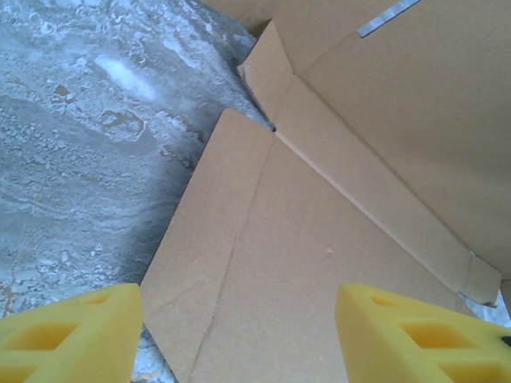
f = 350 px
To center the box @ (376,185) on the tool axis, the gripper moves 0.121 m to the right and 0.067 m down.
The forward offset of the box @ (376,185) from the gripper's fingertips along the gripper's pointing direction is 0.197 m.
